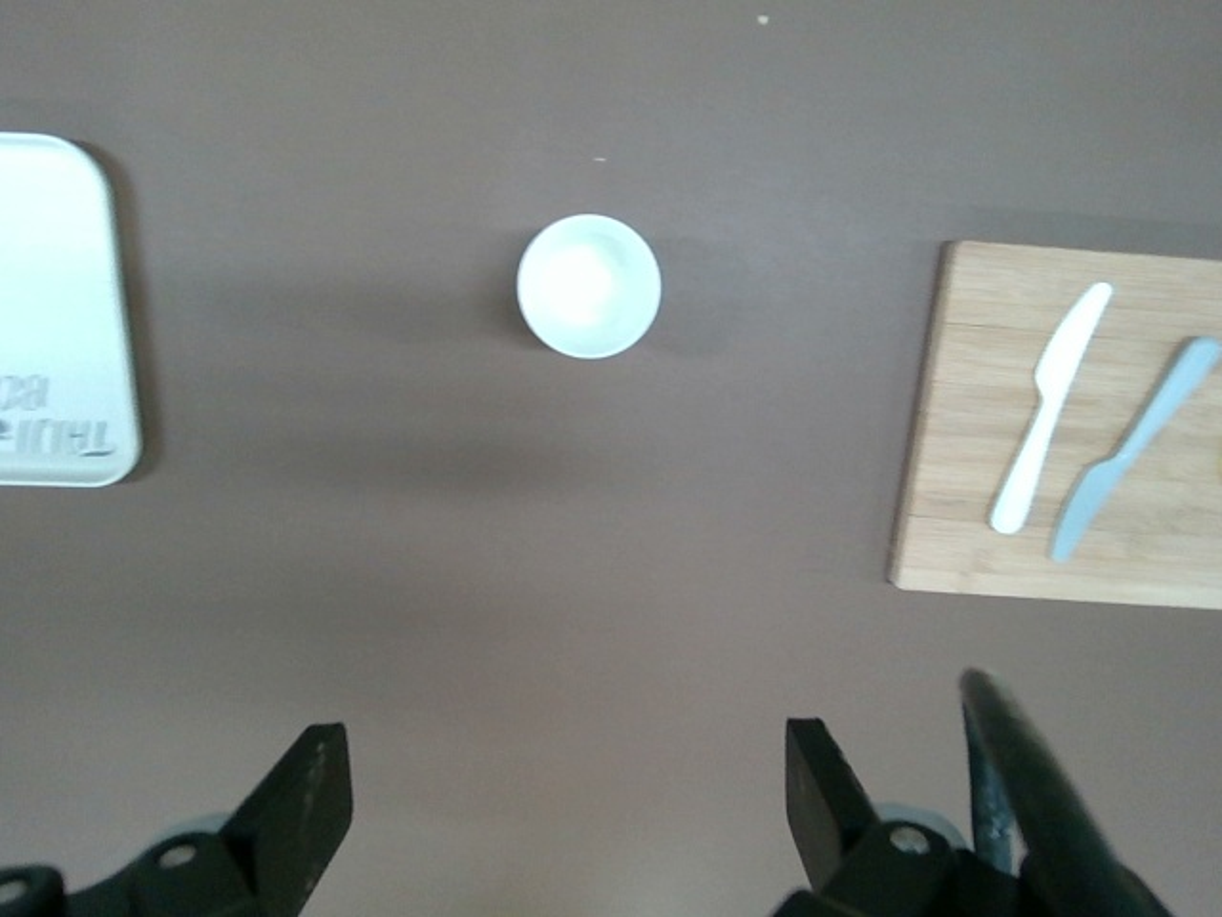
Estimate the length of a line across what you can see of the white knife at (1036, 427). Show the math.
Real size ≈ 16.9 cm
Endpoints: (997, 529), (1091, 286)
Size in pixels = √((1091 − 997)² + (529 − 286)²) = 261 px
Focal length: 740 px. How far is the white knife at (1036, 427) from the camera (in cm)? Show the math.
Depth = focal length × real size / size in pixels = 740 × 16.9 / 261 = 47.9 cm
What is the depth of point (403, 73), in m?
0.446
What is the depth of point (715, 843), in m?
0.581
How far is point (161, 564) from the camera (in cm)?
51.8
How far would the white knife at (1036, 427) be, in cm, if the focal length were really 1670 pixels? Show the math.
Depth = focal length × real size / size in pixels = 1670 × 16.9 / 261 = 108.1 cm
